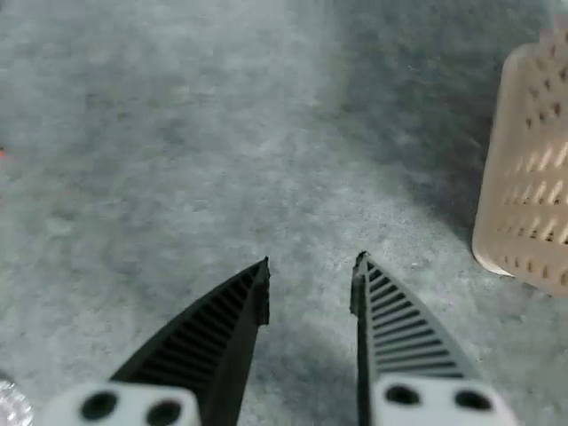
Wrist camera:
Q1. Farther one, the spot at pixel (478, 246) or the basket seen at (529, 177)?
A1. The spot at pixel (478, 246)

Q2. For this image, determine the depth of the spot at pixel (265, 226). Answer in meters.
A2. Around 0.272 meters

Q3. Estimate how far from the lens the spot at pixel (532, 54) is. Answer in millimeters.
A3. Around 213 millimeters

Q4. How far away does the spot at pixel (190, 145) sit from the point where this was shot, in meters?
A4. Around 0.281 meters

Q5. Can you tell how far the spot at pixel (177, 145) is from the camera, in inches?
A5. Around 11.1 inches

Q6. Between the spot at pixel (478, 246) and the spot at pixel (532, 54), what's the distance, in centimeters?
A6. Around 11.0 centimeters

